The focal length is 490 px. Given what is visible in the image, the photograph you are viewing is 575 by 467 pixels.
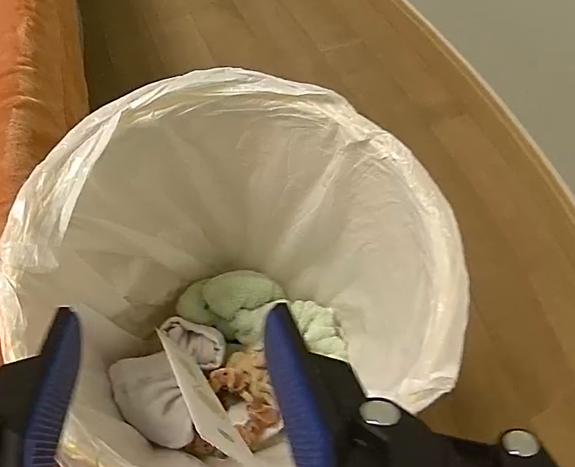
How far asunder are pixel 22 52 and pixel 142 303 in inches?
11.47

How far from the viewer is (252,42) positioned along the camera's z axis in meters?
1.16

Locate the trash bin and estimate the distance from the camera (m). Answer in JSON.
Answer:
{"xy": [422, 212], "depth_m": 0.274}

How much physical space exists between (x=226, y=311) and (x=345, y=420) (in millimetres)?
351

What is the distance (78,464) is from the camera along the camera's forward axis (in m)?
0.19

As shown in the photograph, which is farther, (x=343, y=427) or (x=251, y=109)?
(x=251, y=109)

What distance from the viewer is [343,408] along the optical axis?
88 mm

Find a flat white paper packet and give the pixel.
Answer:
[200, 399]

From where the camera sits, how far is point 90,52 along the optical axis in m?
1.14

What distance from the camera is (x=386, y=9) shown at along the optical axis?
1195 mm

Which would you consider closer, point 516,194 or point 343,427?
point 343,427

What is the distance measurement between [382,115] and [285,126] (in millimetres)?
751

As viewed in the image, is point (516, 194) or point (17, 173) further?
point (516, 194)

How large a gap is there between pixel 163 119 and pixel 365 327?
0.22m

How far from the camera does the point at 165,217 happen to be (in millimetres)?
376

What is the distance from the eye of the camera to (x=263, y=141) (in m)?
0.34

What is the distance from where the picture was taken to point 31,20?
486mm

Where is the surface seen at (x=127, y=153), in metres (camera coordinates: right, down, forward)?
(-0.102, -0.052, 0.304)

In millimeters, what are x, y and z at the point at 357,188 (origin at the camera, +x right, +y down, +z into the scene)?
(48, -30, 330)

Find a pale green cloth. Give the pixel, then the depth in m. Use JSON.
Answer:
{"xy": [248, 301], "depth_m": 0.431}
